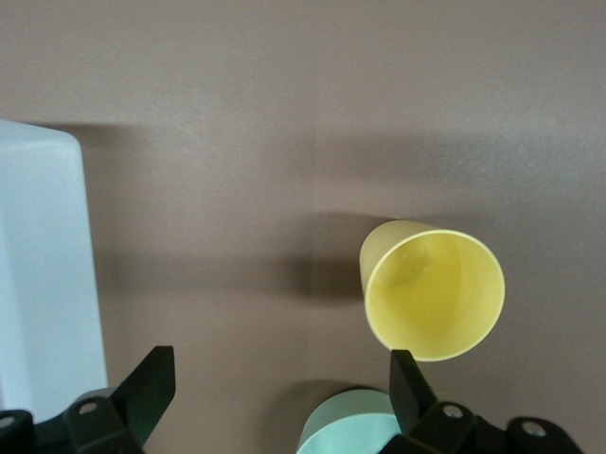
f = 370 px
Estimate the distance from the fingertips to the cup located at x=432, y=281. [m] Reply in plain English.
The Euclidean distance from the gripper fingertips to the cup located at x=432, y=281 is 0.147 m.
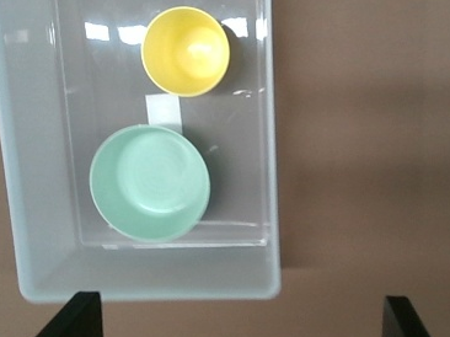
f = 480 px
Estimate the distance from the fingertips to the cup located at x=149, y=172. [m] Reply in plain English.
The Euclidean distance from the gripper fingertips to the cup located at x=149, y=172 is 0.374 m.
